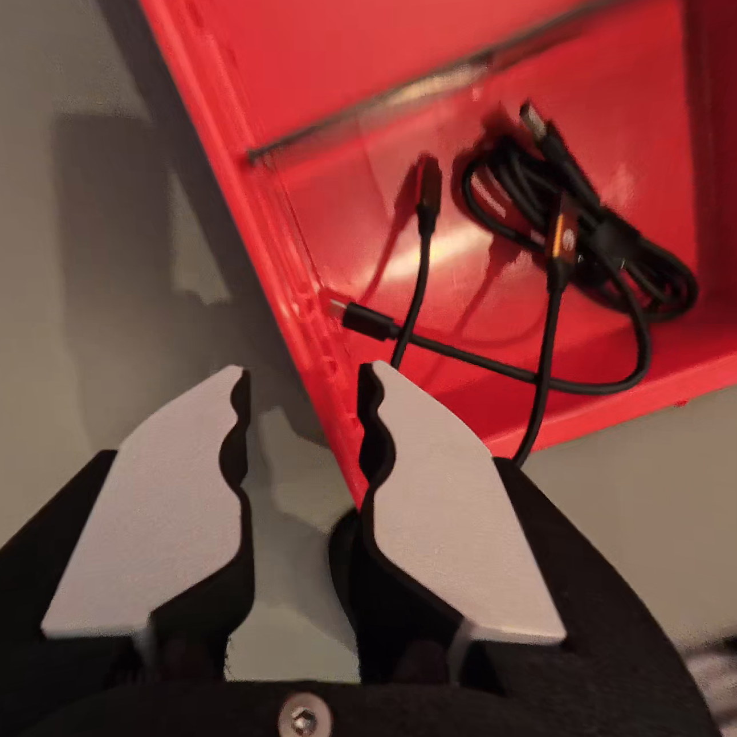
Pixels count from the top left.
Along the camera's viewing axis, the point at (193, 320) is 225 mm out.
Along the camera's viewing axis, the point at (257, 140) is 191 mm out.
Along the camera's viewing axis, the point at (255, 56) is 195 mm out.
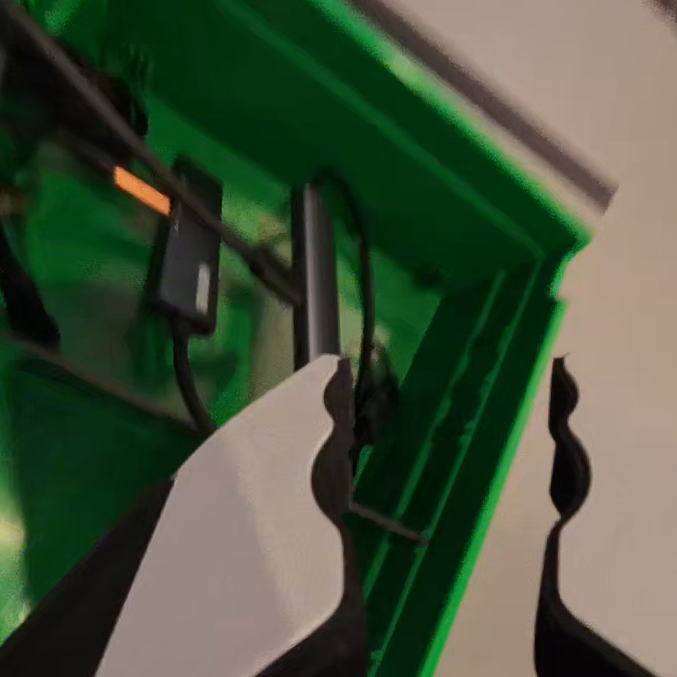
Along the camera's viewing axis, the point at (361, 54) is 232 mm out.
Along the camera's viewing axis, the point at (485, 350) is 267 mm out.
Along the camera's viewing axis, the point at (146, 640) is 72 mm out.
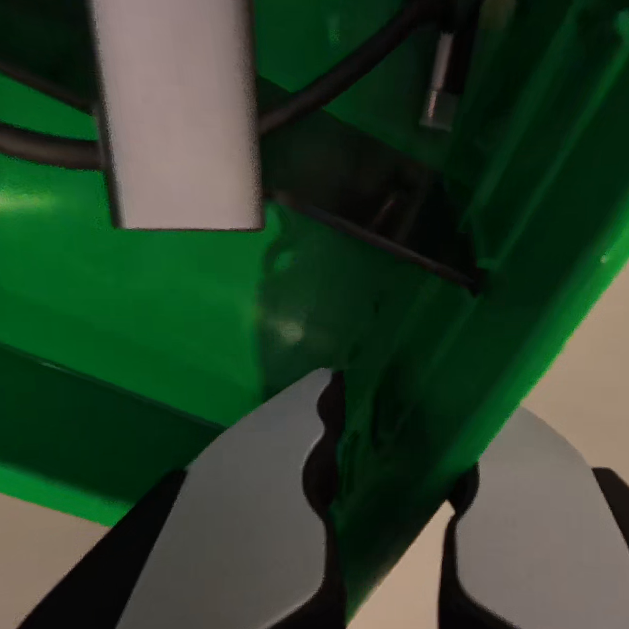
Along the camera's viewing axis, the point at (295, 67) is 162 mm out.
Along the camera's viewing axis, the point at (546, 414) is 196 mm out.
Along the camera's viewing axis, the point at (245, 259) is 192 mm out.
